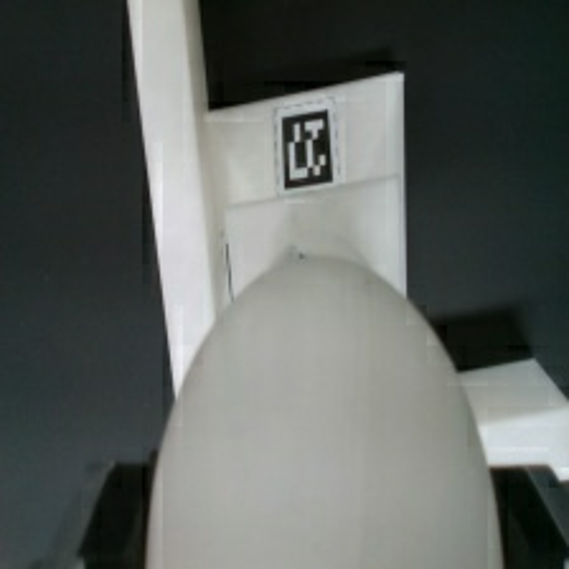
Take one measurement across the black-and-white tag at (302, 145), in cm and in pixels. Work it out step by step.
Physical size ≈ 2.5 cm
Edge pixels: (277, 148), (336, 143)
Size in pixels = √((336 - 277)² + (148 - 143)²) = 59 px
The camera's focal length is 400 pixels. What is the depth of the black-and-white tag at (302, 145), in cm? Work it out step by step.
Depth = focal length · physical size / size in pixels = 400 · 2.5 / 59 = 16.9 cm
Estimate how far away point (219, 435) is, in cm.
6.3
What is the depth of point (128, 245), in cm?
19.4
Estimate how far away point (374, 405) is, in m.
0.062
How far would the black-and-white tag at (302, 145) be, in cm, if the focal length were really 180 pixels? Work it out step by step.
Depth = focal length · physical size / size in pixels = 180 · 2.5 / 59 = 7.6 cm
